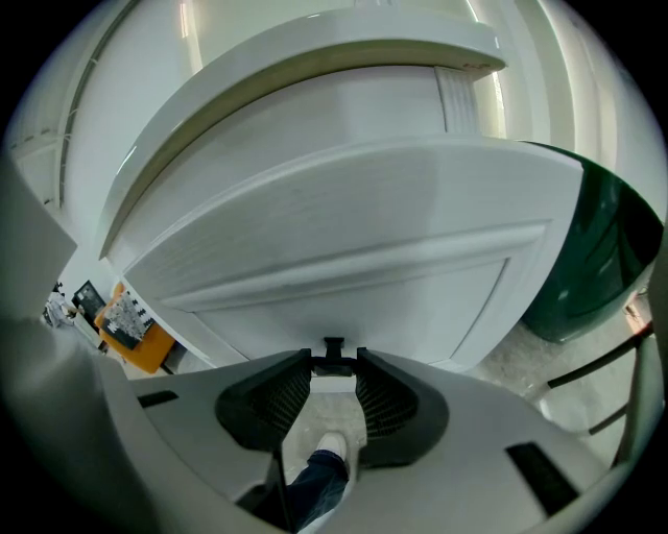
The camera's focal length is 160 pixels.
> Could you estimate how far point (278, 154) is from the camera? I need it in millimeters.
The distance between the lens and point (278, 154) is 142 millimeters.
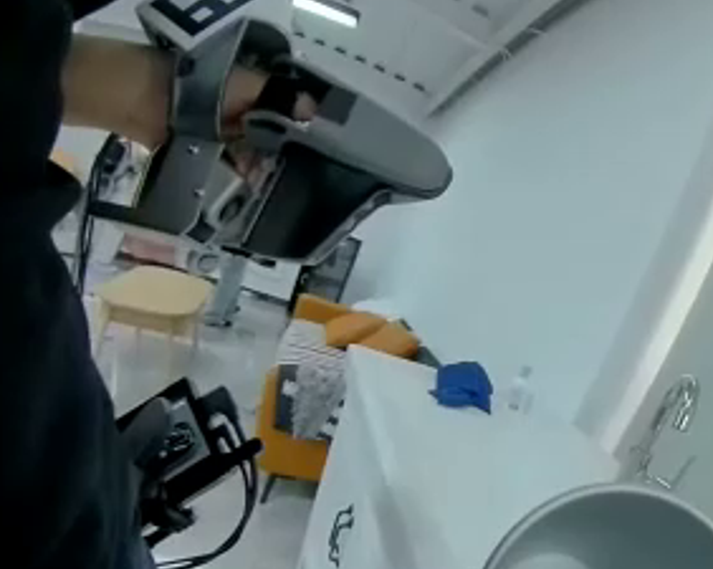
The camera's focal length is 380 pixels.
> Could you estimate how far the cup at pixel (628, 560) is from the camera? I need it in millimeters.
The distance between the lens and the cup at pixel (628, 560) is 78 millimeters.
